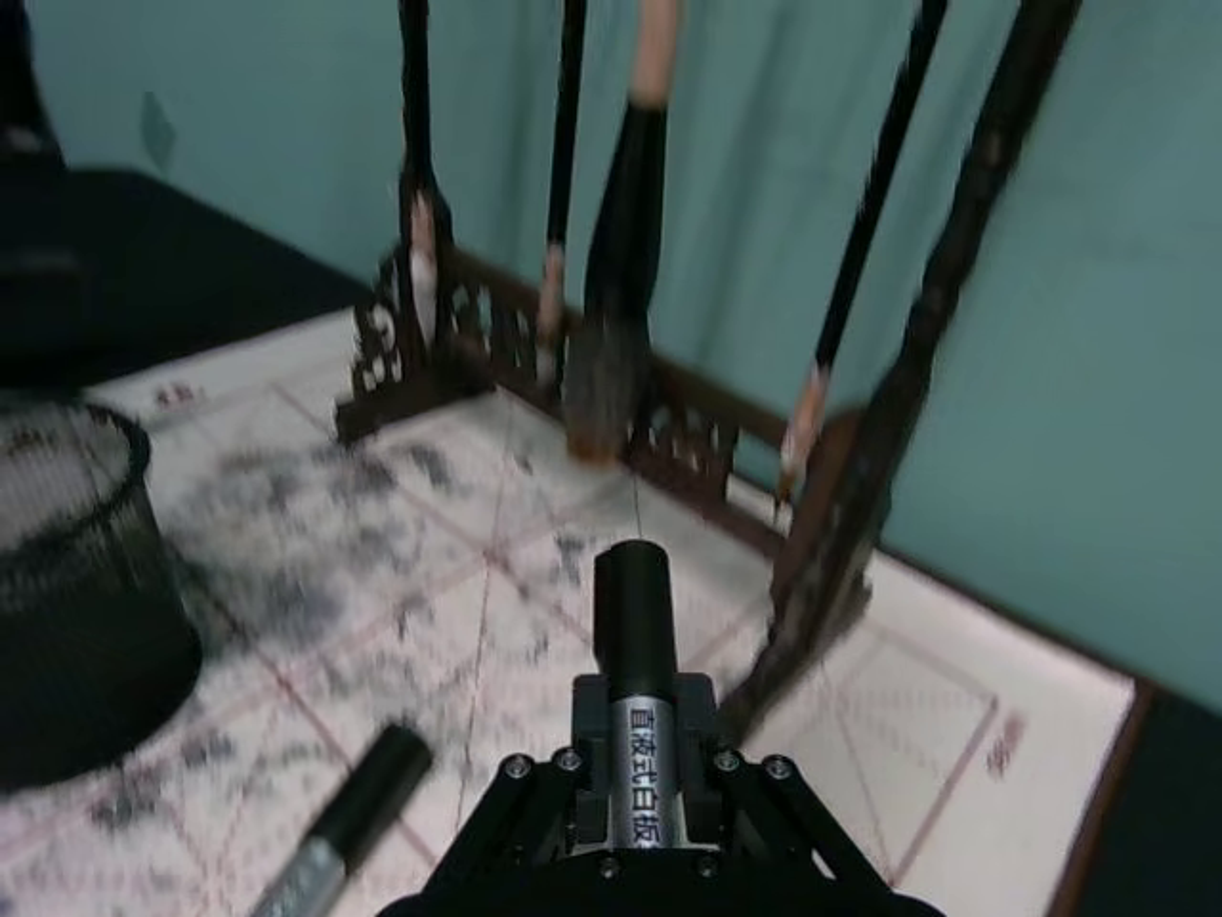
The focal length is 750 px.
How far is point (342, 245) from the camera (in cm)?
57.9
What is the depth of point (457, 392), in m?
0.433
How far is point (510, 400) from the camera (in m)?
0.449
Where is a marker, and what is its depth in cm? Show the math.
Pixel: (348, 833)
Endpoints: (318, 813), (369, 849)
Size in the image = √((369 - 318)² + (849 - 813)²) = 62 px
Real size ≈ 1.9 cm
Depth = focal length · real size / size in the image = 750 · 1.9 / 62 = 23.0 cm
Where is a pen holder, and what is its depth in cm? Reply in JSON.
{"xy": [75, 614], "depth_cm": 21.1}
